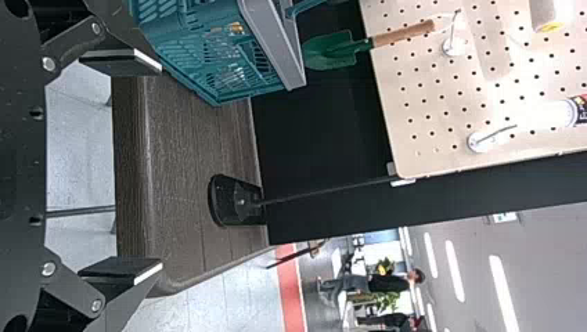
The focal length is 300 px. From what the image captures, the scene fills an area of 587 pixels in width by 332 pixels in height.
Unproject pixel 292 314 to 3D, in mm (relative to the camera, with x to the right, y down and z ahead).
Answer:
(-47, 1300, 2588)

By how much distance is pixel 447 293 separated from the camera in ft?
11.519

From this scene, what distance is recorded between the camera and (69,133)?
100.5cm

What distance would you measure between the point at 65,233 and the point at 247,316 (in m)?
1.251

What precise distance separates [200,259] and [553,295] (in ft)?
13.831

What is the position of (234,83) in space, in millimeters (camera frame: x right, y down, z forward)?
(-103, -131, 486)

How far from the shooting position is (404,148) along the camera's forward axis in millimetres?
508

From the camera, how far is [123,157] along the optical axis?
35.0cm

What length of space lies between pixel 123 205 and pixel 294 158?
34.6 centimetres

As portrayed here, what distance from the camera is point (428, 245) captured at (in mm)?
3616

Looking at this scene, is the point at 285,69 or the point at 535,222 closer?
the point at 285,69

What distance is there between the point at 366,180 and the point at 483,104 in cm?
22.8

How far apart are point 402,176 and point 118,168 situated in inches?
16.37

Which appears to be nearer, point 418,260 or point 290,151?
point 290,151

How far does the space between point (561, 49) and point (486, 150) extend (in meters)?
0.200

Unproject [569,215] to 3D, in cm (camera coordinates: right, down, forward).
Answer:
(296.3, 55.3, 325.7)

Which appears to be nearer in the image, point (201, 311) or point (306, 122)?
point (306, 122)

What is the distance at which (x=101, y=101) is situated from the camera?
114.8cm

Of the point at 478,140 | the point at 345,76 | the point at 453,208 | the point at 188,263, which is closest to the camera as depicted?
the point at 188,263

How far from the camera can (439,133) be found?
0.499 meters

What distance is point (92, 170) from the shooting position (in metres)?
1.057

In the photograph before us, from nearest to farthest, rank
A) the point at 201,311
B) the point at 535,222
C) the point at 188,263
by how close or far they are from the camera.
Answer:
1. the point at 188,263
2. the point at 201,311
3. the point at 535,222

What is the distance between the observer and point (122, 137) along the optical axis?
0.354m
